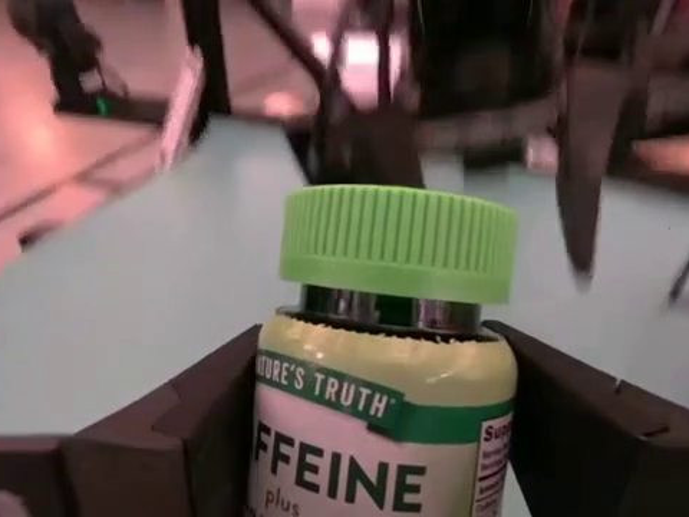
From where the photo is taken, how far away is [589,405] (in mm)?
67

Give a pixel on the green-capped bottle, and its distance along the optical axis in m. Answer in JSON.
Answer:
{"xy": [396, 375], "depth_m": 0.069}

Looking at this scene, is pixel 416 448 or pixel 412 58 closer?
pixel 416 448

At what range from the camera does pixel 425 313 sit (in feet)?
0.247

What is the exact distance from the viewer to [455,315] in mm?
77

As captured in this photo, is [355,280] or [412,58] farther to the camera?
[412,58]

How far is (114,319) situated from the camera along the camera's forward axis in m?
0.325

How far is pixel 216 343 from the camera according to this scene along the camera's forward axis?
0.308m

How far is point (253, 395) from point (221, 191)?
41.9 cm

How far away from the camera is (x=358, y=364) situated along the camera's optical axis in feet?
0.227

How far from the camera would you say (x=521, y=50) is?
7.68 inches

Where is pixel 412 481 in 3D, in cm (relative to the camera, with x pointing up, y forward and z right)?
(-3.3, 6.8, 1.0)

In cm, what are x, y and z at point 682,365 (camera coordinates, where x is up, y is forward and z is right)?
(-6.8, 30.0, 21.5)

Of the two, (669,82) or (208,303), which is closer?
(669,82)

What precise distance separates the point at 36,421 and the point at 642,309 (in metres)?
0.405

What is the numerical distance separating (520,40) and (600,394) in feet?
0.556

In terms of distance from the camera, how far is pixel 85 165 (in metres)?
2.399

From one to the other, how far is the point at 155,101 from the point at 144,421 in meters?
0.703
